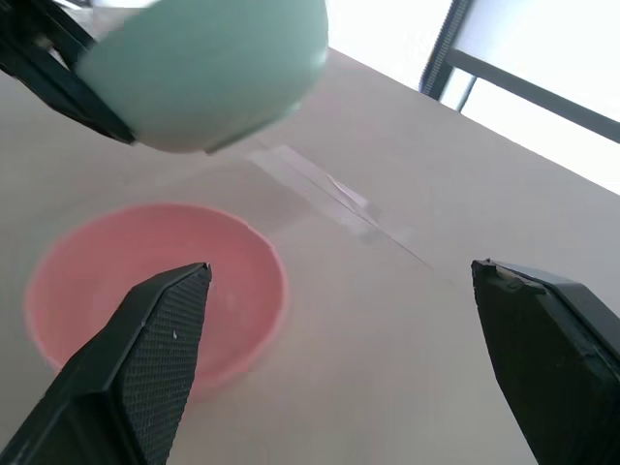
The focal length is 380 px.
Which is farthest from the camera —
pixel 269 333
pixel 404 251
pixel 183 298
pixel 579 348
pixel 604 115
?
pixel 604 115

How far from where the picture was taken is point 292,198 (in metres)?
0.40

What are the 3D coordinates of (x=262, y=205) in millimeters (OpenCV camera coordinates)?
(-42, -26, 379)

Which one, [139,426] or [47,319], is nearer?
[139,426]

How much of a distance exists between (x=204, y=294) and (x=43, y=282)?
185mm

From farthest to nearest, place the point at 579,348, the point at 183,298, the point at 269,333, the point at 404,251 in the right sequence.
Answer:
the point at 404,251 > the point at 269,333 > the point at 183,298 > the point at 579,348

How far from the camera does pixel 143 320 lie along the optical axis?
0.07 meters

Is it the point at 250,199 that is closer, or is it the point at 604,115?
the point at 250,199

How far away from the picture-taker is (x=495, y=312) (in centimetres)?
8.7

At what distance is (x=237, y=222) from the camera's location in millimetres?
286

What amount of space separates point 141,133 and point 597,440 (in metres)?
0.19

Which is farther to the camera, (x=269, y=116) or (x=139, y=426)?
(x=269, y=116)

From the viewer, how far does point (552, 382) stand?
0.220ft

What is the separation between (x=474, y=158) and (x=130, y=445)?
0.57 metres

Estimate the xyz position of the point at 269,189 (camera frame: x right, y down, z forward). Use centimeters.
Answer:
(-3.7, -4.5, 40.0)

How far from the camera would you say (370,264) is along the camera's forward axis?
1.137 ft

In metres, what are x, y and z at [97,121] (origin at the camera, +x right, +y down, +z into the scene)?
(-0.093, -0.050, 0.169)

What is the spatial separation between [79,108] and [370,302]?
238mm

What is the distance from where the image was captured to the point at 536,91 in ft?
2.49

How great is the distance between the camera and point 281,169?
1.412 ft

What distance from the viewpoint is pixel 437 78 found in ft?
2.66
